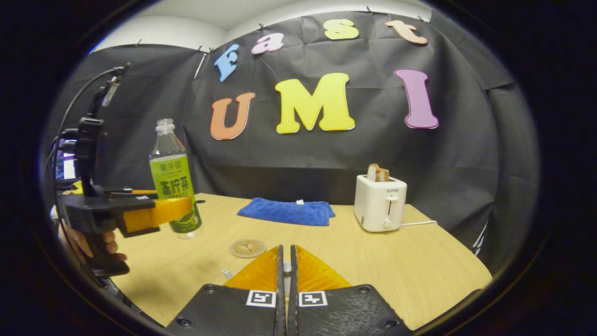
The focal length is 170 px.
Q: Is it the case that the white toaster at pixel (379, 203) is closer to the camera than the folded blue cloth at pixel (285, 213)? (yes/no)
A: yes
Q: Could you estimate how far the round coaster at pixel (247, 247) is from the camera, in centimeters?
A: 35
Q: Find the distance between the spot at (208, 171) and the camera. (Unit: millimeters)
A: 928
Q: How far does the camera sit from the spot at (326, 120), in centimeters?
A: 68
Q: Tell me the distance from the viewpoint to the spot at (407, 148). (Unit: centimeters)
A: 54
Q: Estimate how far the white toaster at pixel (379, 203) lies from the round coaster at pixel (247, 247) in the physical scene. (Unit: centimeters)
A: 37
